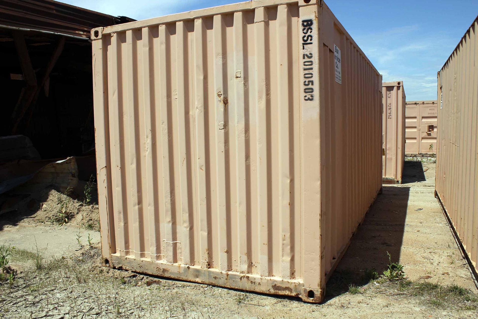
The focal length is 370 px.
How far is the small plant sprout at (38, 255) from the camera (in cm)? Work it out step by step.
Edges: (36, 239), (36, 269)
Real size ≈ 33.8 cm
Size in pixels = 269 - 239 = 30 px
Distance = focal length × real size / size in pixels = 370 × 33.8 / 30 = 416.9 cm
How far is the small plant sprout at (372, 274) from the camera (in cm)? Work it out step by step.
Edges: (364, 274), (378, 274)
Real size ≈ 14.0 cm
Size in pixels = 378 - 364 = 14 px
Distance = focal length × real size / size in pixels = 370 × 14.0 / 14 = 370.0 cm
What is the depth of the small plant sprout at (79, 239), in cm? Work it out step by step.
Edges: (79, 229), (81, 247)
Real size ≈ 24.2 cm
Size in pixels = √((81 - 79)² + (247 - 229)²) = 18 px
Distance = focal length × real size / size in pixels = 370 × 24.2 / 18 = 497.4 cm
